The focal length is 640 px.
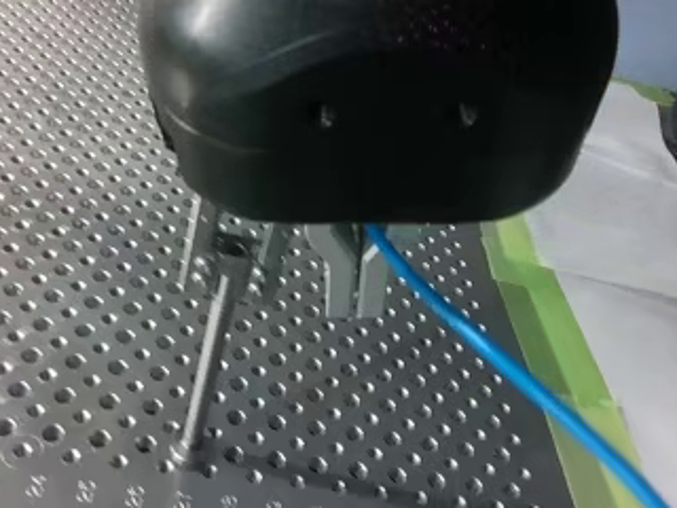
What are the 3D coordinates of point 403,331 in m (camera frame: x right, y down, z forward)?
(0.039, 0.046, 0.386)

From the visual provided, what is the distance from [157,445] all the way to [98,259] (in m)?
0.124

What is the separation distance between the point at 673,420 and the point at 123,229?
351 millimetres

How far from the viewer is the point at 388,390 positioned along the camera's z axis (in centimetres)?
34.8

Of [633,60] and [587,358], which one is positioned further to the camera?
[633,60]

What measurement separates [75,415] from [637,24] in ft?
3.057

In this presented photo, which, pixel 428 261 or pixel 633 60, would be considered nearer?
pixel 428 261

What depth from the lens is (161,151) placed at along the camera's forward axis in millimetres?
452

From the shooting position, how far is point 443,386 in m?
0.361

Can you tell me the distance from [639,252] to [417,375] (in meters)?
0.283

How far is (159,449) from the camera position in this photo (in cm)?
28.3

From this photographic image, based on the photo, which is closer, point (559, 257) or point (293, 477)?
point (293, 477)

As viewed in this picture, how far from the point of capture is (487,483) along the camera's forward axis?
322 mm

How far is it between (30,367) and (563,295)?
0.345 metres

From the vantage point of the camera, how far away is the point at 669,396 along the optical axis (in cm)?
41.2

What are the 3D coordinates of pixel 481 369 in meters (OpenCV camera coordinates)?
(0.084, 0.068, 0.381)

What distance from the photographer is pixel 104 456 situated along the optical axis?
274mm

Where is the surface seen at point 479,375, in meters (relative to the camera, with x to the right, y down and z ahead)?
(0.081, 0.071, 0.376)

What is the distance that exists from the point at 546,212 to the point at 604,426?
219 mm

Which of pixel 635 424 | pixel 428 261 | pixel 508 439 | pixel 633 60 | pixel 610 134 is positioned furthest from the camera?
pixel 633 60

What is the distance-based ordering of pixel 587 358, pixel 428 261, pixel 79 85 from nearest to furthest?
pixel 587 358
pixel 428 261
pixel 79 85

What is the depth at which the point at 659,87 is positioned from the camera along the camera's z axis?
2.968 feet

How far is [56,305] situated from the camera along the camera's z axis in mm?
326
